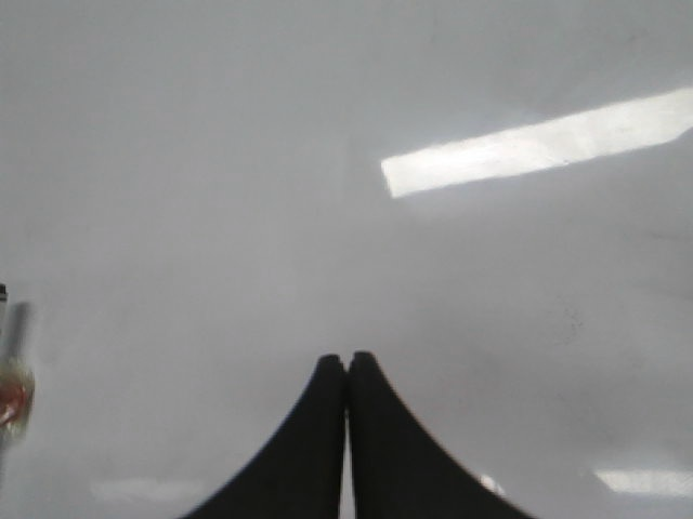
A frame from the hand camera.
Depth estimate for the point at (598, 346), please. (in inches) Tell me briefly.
The depth is 9.3 inches.
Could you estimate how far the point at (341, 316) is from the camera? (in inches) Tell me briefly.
10.8 inches.
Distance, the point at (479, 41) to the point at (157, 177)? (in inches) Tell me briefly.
8.0 inches or so.
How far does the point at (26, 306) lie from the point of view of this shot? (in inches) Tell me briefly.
Estimated at 13.0 inches.
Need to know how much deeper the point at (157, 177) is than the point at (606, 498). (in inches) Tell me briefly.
Close to 4.1 inches.
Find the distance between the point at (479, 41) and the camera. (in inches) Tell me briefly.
The depth is 11.4 inches.
